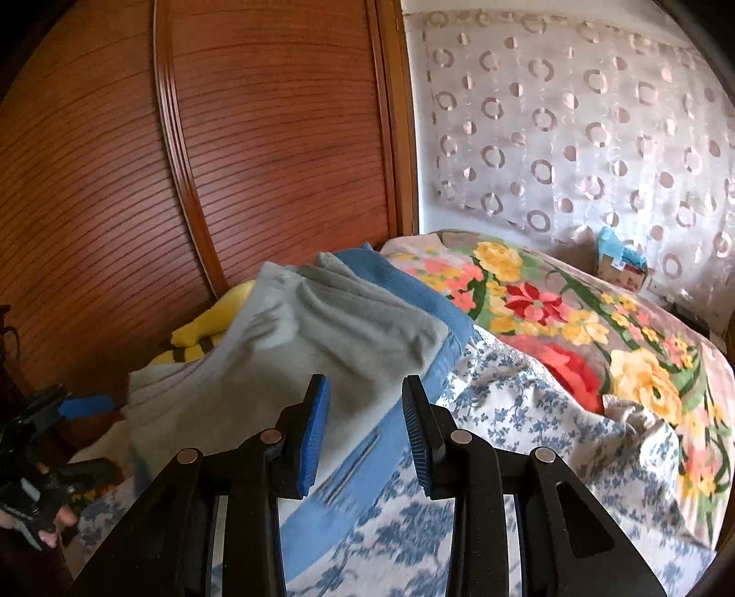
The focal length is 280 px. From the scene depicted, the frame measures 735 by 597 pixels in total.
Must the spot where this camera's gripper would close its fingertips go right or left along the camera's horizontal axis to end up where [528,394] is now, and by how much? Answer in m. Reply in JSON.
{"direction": "right", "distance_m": 0.313}

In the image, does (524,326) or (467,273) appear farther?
(467,273)

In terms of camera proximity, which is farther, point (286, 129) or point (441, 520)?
point (286, 129)

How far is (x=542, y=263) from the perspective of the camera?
881 mm

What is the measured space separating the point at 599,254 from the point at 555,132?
70.1 cm

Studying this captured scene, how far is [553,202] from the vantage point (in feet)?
4.228

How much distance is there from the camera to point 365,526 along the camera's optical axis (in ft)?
0.607

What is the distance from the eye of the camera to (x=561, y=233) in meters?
1.337

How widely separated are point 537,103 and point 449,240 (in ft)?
3.550

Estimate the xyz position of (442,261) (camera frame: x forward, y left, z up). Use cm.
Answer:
(88.1, -25.3, 17.9)

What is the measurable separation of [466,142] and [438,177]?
359 millimetres

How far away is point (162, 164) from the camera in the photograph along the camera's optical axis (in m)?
0.464

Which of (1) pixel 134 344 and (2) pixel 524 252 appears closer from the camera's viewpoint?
(1) pixel 134 344

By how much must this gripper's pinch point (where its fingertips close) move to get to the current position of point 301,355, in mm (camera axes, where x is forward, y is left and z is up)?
(54, 41, 13)

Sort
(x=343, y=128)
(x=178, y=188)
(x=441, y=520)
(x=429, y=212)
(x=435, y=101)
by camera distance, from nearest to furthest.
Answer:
(x=441, y=520) → (x=178, y=188) → (x=343, y=128) → (x=435, y=101) → (x=429, y=212)

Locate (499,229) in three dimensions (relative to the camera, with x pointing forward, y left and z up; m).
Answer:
(1.655, -0.883, 0.575)

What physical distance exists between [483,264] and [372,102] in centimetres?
66.6

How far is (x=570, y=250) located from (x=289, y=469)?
182.4 cm

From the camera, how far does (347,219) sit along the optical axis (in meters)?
0.929

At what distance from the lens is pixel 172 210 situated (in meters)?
0.531

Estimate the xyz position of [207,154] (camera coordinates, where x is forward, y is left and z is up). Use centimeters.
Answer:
(52.6, 36.2, 38.3)

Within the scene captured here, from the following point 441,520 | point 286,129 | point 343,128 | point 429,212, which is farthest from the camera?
point 429,212

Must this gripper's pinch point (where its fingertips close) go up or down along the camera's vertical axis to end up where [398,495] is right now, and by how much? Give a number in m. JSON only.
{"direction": "down", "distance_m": 0.108}

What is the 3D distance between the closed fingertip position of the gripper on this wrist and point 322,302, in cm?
9.5

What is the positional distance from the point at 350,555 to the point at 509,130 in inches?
73.54

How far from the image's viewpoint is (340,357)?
0.178m

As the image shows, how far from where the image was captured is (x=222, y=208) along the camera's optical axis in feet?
2.023
